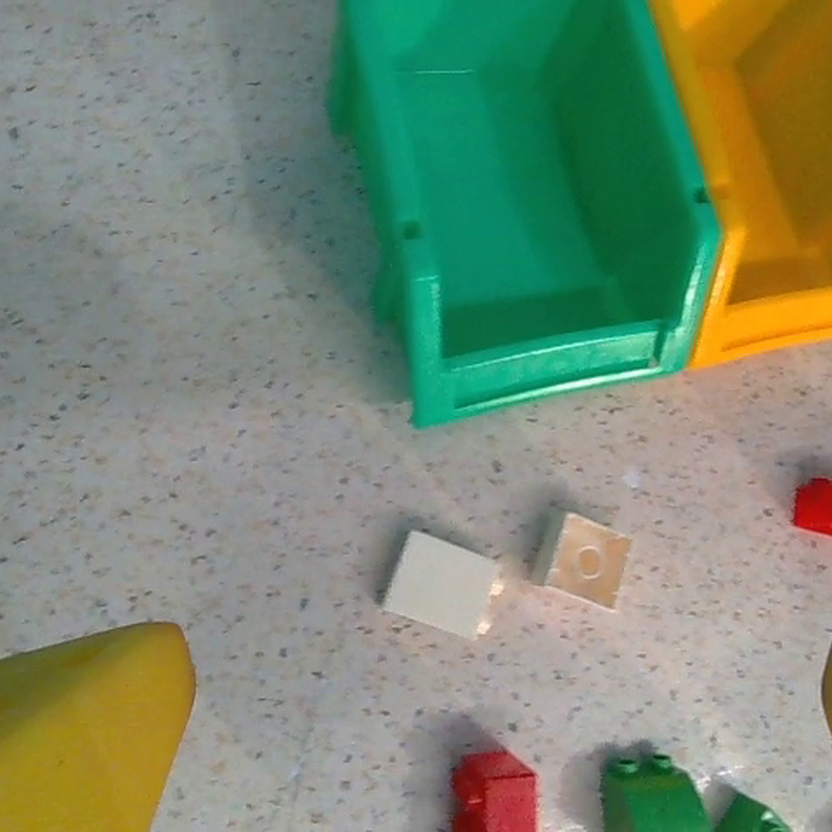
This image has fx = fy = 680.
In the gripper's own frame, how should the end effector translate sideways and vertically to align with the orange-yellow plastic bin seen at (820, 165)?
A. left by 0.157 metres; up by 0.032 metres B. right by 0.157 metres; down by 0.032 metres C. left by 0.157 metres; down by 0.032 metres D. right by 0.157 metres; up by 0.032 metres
D
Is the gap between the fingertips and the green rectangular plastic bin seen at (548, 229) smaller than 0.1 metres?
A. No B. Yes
A
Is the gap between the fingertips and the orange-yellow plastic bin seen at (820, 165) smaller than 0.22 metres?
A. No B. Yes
A
